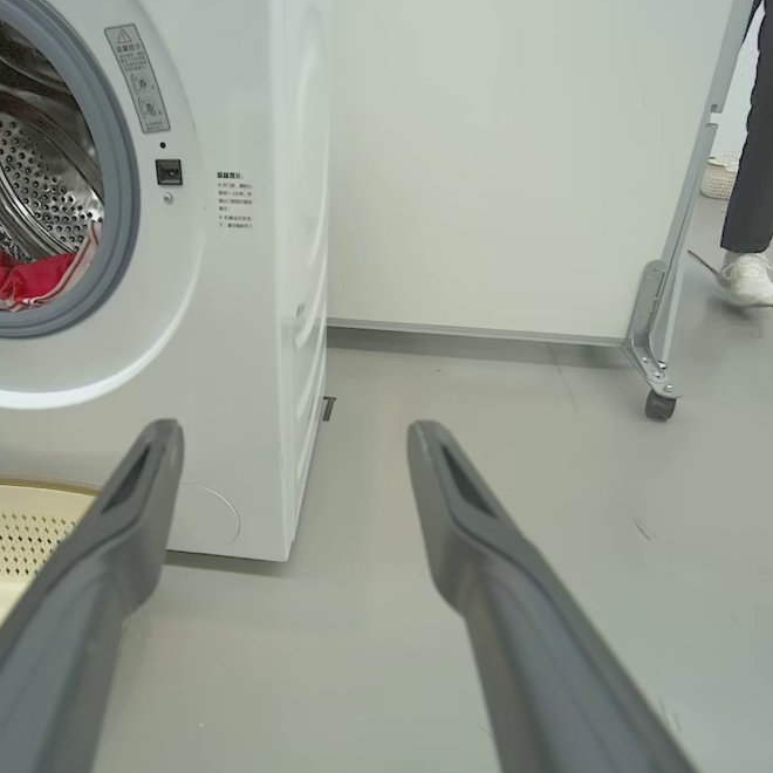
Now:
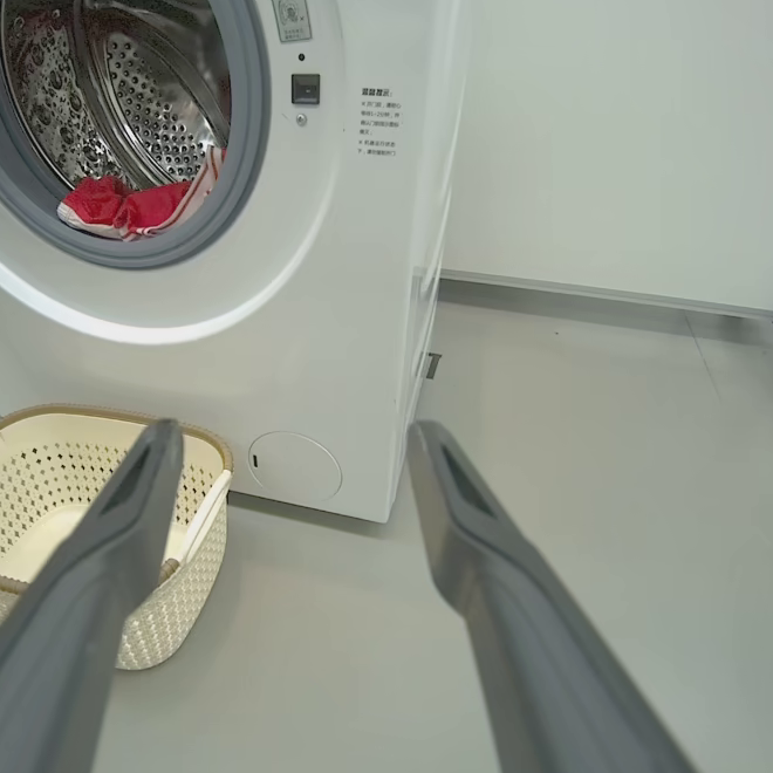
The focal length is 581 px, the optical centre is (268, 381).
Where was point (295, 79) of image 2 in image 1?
[159, 163]
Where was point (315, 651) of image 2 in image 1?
[222, 696]
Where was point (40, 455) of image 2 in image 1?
out of view
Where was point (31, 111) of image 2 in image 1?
out of view
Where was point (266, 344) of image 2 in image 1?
[155, 401]
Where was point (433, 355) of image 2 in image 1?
[328, 398]
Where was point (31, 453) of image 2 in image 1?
out of view
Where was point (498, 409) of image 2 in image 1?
[388, 444]
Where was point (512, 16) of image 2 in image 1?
[370, 93]
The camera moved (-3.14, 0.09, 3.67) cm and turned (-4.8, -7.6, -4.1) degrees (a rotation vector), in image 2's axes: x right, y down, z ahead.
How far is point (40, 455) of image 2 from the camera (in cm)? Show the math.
Match in image 1: out of view, so can't triangulate
Depth ≈ 63.6 cm
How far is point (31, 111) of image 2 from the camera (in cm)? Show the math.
Match in image 1: out of view, so can't triangulate
Depth ≈ 57.7 cm
